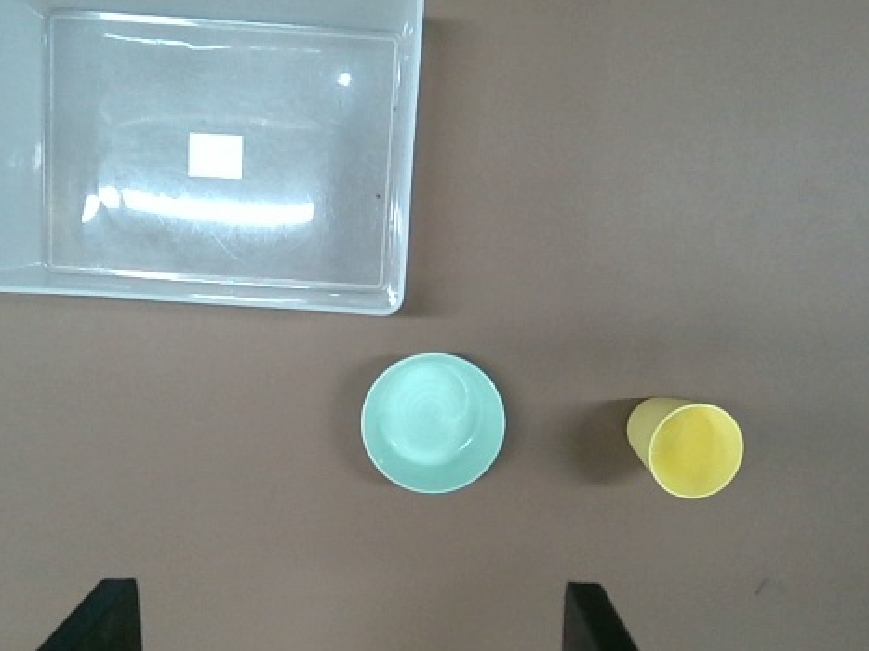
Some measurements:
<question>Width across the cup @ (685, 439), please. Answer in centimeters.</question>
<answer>Around 8.4 cm.</answer>
